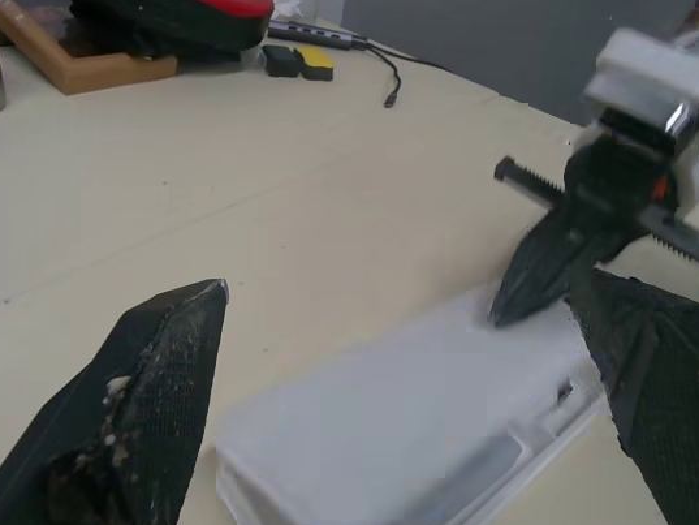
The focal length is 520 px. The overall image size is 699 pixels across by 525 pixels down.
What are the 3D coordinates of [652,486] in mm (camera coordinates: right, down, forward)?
(46, 34, 77)

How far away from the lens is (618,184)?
23.3cm

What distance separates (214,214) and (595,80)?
0.816ft

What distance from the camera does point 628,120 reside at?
21.5 centimetres

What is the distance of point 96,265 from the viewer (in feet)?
0.979

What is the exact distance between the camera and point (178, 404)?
7.7 cm

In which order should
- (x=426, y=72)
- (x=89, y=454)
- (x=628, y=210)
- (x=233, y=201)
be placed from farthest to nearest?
(x=426, y=72), (x=233, y=201), (x=628, y=210), (x=89, y=454)

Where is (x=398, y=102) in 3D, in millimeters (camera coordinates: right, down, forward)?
(58, -188, 596)

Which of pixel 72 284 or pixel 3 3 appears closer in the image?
pixel 72 284

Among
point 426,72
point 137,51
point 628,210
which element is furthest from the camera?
point 426,72

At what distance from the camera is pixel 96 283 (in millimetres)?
287

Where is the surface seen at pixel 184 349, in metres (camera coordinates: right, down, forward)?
(-0.026, 0.014, 0.080)

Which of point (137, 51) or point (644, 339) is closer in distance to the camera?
point (644, 339)

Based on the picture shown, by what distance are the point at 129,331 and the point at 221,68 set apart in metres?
0.564

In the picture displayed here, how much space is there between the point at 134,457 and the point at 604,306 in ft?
0.257

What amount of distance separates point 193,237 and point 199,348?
0.257 meters

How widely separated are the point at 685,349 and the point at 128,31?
0.555m

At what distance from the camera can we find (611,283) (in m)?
0.091

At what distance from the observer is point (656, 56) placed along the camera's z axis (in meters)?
0.200

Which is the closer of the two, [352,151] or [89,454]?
[89,454]

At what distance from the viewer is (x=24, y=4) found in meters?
0.494

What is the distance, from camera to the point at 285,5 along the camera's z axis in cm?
75.4

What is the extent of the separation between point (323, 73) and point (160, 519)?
0.593 metres
